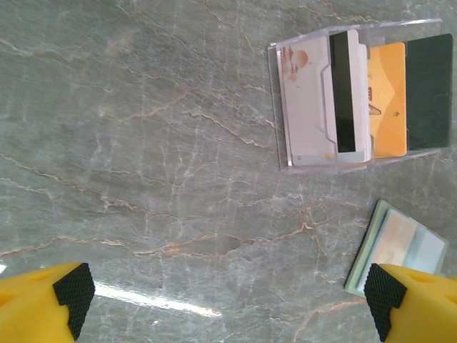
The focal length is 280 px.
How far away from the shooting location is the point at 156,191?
19.7 cm

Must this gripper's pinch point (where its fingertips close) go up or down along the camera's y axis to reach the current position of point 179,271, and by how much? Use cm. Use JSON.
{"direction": "down", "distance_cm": 4.0}

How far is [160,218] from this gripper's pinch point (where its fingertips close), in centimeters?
11.7

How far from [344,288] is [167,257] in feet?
0.66

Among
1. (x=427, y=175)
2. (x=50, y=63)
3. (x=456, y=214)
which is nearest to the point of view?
(x=50, y=63)

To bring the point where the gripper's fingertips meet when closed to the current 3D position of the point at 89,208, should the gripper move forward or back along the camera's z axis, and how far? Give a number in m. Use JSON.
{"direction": "forward", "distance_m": 0.086}

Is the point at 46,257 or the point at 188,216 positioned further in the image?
the point at 188,216

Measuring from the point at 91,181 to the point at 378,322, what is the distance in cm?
16.7

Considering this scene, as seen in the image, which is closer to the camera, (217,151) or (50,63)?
(50,63)

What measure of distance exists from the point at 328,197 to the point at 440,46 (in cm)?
14.7

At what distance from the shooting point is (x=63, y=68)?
165mm

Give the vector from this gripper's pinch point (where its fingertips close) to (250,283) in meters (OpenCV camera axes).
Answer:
(0.021, 0.062, 0.148)

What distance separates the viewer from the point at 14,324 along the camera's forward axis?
0.06m

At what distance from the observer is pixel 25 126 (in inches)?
6.31

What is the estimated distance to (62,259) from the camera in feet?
0.58

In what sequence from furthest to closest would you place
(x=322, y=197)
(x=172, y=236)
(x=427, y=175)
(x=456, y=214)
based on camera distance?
(x=456, y=214) > (x=427, y=175) > (x=322, y=197) > (x=172, y=236)

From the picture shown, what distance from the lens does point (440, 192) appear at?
35.3 cm

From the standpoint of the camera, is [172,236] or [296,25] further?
[296,25]

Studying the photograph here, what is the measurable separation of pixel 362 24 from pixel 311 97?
0.12 m

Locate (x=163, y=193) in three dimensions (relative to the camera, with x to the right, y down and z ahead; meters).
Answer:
(-0.044, 0.015, 0.199)

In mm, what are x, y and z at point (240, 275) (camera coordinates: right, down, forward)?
(13, 87, 236)

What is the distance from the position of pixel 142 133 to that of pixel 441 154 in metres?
0.36

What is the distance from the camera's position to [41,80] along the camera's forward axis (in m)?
0.16

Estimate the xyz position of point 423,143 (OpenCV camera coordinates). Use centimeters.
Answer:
(16.0, -2.3, 22.4)

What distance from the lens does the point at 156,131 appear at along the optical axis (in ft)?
0.63

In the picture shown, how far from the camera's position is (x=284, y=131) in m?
0.23

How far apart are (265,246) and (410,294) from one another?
175 mm
